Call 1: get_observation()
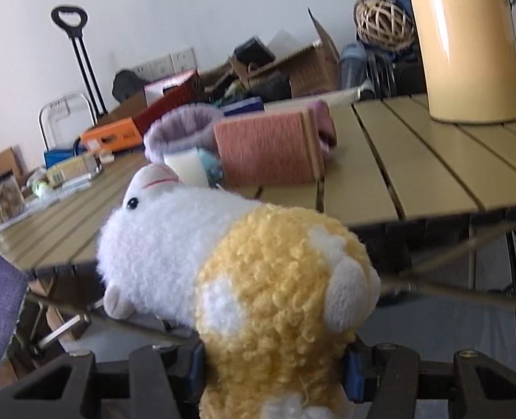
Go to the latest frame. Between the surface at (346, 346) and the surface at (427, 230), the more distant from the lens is the surface at (427, 230).
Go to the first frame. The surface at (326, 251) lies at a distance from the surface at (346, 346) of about 0.028m.
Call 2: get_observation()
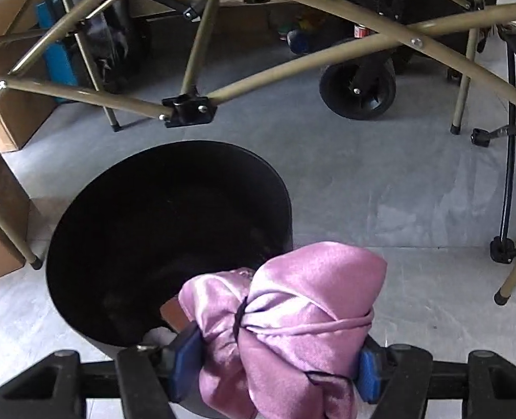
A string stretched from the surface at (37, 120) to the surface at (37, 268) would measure 0.600m.
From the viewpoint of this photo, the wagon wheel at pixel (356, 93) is 0.754m away.
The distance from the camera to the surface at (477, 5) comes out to 0.520m.
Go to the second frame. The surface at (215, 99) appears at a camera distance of 0.336m.
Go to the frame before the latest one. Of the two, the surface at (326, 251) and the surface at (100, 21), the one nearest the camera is the surface at (326, 251).
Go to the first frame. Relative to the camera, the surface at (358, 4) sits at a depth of 1.065m.
